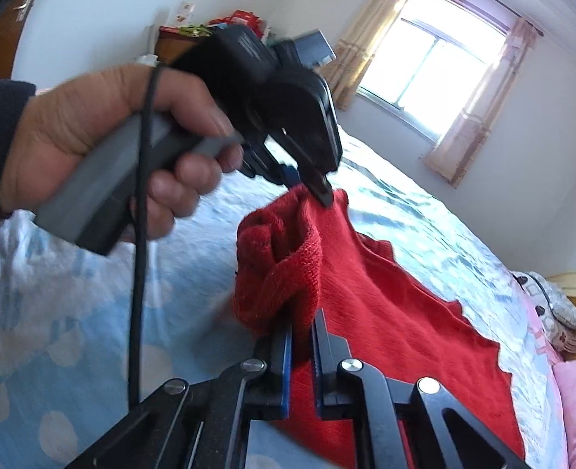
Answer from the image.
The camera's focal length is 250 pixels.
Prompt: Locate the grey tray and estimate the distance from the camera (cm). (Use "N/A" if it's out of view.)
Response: N/A

Prompt: Find the sweater. Give the pixel, then the depth in cm. (Use "N/A" if it's out of view.)
Response: <398, 328>, 20.4 cm

Prompt: between point <212, 204> and point <109, 317> which is further from camera
Response: Farther: point <212, 204>

Prompt: If I'm looking through this camera, how far away is point <206, 57>, in cm?
Response: Point <206, 57> sits about 9.2 cm away.

